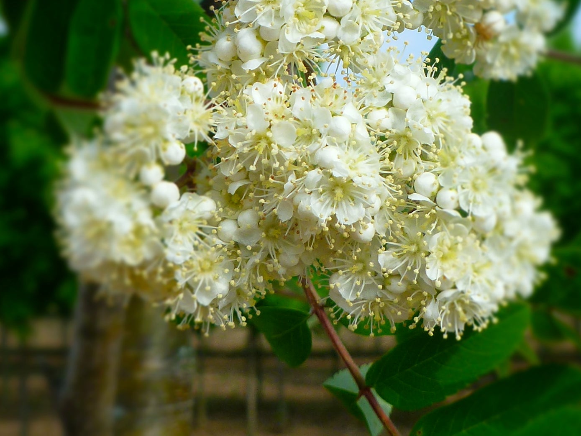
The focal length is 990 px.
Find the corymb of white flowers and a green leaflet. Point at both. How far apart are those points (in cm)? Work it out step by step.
Corymb of white flowers: at (329, 137), depth ≈ 14.7 cm
Green leaflet: at (492, 415), depth ≈ 17.0 cm
Gap in the image plane ≈ 5.5 cm
Depth gap = 17.0 - 14.7 = 2.3 cm
Straight-line distance = sqrt(gap in the image plane^2 + depth gap^2) = sqrt(5.5^2 + 2.3^2) = 6.0 cm
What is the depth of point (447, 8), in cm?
16.6
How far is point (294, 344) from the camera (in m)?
0.17
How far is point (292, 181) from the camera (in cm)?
14.8
